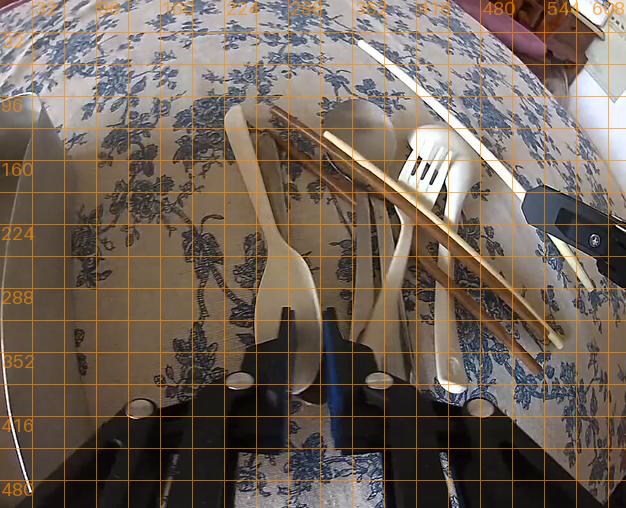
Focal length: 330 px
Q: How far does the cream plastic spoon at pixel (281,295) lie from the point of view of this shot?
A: 5.4 inches
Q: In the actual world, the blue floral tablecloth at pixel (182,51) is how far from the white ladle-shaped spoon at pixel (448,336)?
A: 10.6 inches
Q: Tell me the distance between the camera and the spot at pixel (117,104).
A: 6.9 inches
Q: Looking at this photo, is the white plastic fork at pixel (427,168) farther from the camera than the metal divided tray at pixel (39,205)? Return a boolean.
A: true
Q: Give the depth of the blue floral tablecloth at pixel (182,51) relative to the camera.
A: 8.3 inches
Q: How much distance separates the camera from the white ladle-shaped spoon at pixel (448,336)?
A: 5.6 inches
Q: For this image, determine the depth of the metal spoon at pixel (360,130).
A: 6.7 inches
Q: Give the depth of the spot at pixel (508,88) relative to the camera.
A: 11.1 inches
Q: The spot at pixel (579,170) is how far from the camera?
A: 9.7 inches
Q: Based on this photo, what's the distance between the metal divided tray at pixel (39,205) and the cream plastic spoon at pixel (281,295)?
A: 4.4 inches
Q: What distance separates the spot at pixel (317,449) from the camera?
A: 4.6 inches
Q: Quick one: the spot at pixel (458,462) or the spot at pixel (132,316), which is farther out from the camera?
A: the spot at pixel (132,316)
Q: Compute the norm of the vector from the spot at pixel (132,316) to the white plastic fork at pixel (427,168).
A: 6.8 inches
